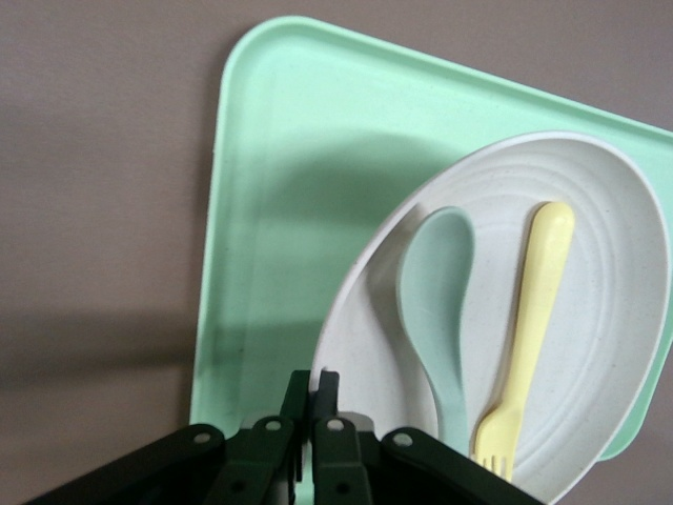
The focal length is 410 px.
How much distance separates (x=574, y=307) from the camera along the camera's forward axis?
220mm

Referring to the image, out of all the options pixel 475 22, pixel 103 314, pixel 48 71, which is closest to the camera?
pixel 48 71

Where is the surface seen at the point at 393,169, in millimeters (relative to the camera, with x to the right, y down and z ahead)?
(29, -46, 216)

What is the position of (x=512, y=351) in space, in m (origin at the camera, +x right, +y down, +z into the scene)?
(0.089, 0.049, 0.210)

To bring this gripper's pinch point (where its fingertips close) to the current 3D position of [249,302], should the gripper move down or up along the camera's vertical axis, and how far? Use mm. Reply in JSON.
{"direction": "up", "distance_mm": 40}

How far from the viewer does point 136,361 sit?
19.2 centimetres

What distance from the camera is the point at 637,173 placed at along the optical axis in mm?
173

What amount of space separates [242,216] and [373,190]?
0.070 metres

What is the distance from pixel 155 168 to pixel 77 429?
0.418 ft

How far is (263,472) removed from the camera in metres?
0.090

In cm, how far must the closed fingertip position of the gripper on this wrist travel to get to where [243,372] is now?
6.2

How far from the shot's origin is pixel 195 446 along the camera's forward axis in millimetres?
106

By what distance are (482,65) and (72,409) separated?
270mm

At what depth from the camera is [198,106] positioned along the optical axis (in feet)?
0.574

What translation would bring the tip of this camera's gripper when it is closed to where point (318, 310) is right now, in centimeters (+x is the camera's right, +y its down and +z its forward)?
(-0.1, -3.3, 5.5)

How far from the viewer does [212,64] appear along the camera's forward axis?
6.82 inches

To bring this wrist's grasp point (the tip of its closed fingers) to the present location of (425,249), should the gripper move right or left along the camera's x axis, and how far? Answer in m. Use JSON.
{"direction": "right", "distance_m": 0.043}

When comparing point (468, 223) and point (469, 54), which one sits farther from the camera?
point (469, 54)

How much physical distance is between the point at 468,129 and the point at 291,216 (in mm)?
111

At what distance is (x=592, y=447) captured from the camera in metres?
0.221

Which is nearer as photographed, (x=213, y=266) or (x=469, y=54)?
(x=213, y=266)

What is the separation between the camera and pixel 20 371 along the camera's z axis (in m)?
0.174

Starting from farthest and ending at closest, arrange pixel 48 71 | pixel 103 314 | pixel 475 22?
pixel 475 22
pixel 103 314
pixel 48 71

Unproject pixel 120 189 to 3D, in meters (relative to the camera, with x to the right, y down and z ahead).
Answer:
(-0.093, -0.028, 0.172)

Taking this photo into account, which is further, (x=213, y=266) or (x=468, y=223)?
(x=213, y=266)

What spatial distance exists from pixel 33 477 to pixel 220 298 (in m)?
0.117

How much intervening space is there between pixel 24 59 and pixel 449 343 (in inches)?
7.76
